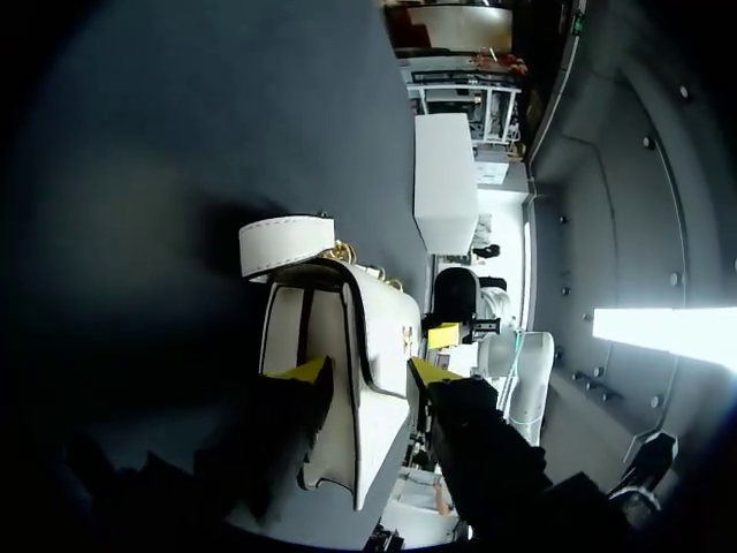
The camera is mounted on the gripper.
- What depth does the camera see the spot at (572, 269) at?
- 3.103 metres.
- Find the distance between the spot at (408, 166) and the camera.
- 0.472 metres.
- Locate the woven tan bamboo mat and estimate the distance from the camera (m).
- This photo doesn't show any woven tan bamboo mat.
